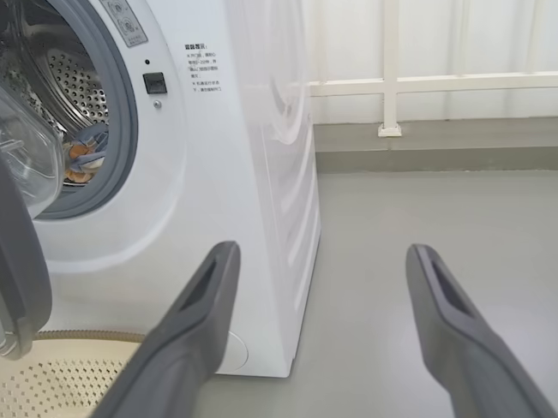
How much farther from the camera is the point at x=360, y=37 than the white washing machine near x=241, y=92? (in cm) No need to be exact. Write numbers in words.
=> seventy-three centimetres
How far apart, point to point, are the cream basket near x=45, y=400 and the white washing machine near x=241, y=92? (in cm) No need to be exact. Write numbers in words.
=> fifty-four centimetres
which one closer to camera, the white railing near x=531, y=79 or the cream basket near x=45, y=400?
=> the cream basket
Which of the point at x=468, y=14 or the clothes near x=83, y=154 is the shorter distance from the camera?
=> the clothes near x=83, y=154
